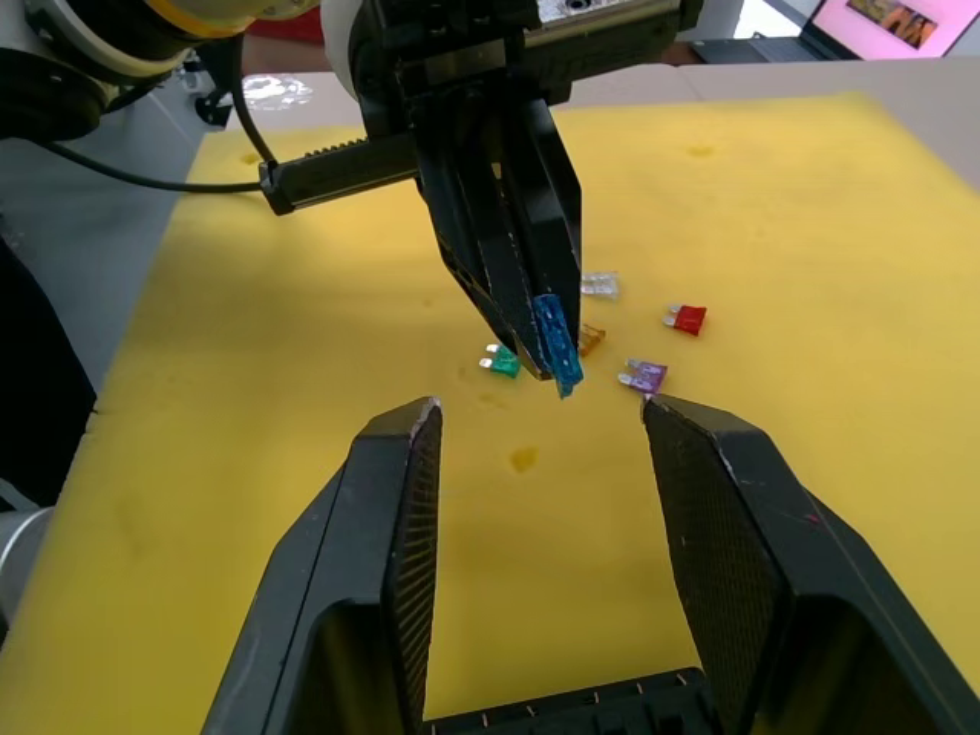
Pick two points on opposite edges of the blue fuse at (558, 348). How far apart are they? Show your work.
True size ≈ 2.0 cm
Opposite edges: (542, 296), (572, 388)
Apparent size = √((572 − 542)² + (388 − 296)²) = 97 px
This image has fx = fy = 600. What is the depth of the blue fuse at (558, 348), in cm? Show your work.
Distance from the camera = focal length × true size ÷ apparent size = 600 × 2.0 ÷ 97 = 12.4 cm
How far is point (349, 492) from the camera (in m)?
0.069
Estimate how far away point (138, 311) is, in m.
0.303
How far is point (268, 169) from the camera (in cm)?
16.2
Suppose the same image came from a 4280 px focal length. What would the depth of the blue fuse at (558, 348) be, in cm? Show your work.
Distance from the camera = focal length × true size ÷ apparent size = 4280 × 2.0 ÷ 97 = 88.2 cm
